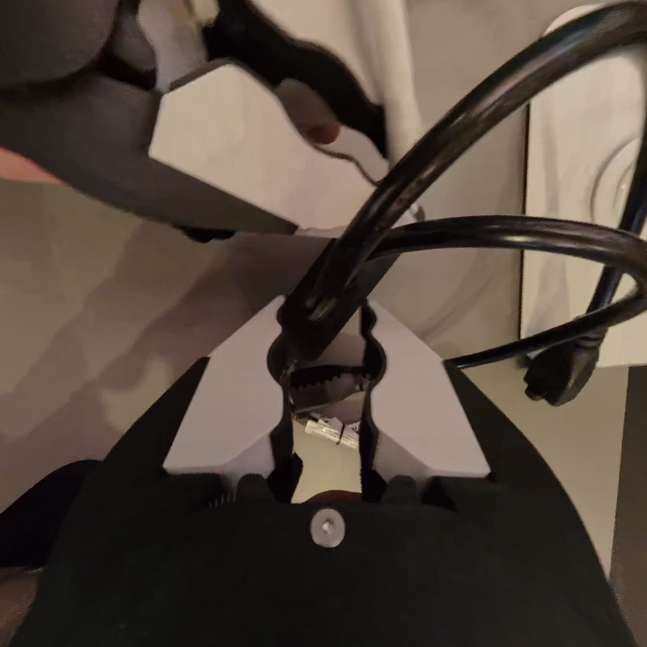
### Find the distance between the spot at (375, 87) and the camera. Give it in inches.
The depth of the spot at (375, 87) is 3.4 in.

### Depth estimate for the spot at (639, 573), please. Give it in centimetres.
The distance from the camera to the spot at (639, 573) is 24.4 cm.

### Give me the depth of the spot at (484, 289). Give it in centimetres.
From the lens, the spot at (484, 289) is about 20.7 cm away.

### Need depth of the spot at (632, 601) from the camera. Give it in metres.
The spot at (632, 601) appears at a camera distance of 0.248 m.

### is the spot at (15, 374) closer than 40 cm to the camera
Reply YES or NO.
YES

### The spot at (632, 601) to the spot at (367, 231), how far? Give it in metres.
The straight-line distance between the spot at (632, 601) and the spot at (367, 231) is 0.415 m.

